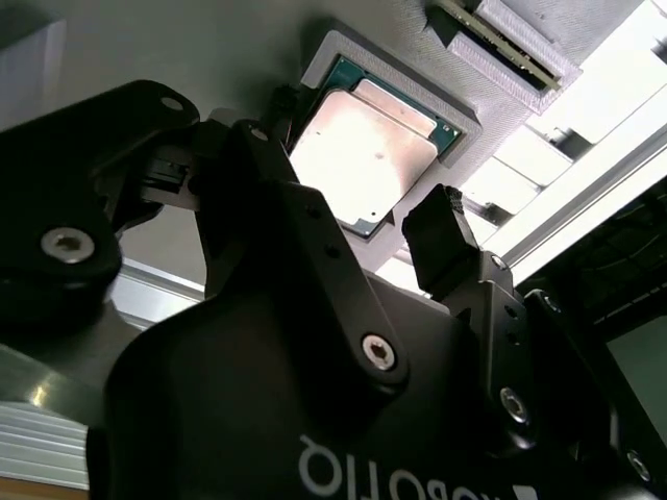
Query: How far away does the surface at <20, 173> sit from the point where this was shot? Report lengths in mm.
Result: 67 millimetres
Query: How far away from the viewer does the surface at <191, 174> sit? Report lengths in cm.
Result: 10.7 centimetres
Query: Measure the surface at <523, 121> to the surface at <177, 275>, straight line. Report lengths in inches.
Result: 6.5 inches
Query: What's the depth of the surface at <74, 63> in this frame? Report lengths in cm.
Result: 12.9 centimetres
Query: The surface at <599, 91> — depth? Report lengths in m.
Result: 0.145 metres
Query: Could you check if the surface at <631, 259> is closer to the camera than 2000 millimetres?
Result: yes
